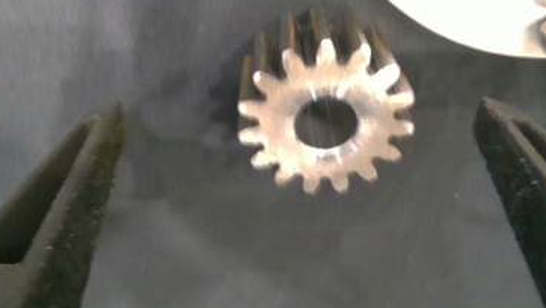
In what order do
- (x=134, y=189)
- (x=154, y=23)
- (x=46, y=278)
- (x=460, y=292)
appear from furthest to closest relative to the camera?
(x=460, y=292)
(x=134, y=189)
(x=154, y=23)
(x=46, y=278)

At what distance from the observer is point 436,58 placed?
0.440ft

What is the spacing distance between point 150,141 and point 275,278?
7.2 centimetres

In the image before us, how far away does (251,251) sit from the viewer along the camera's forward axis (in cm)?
17.6

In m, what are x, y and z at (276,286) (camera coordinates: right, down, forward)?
(0.001, 0.050, 0.187)

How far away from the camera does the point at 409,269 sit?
182 mm

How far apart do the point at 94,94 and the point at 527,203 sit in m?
0.113

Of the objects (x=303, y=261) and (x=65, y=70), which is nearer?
(x=65, y=70)

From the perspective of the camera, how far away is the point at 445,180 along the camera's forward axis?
15.9cm

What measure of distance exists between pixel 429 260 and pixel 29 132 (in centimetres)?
14.1

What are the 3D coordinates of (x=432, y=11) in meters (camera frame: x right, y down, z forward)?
(0.039, -0.035, 0.120)

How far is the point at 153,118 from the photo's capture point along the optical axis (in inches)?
5.67

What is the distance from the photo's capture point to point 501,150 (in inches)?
4.49

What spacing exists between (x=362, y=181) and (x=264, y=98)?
0.062 meters

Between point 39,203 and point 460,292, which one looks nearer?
point 39,203

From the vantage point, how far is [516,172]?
4.22 inches

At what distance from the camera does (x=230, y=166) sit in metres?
0.155
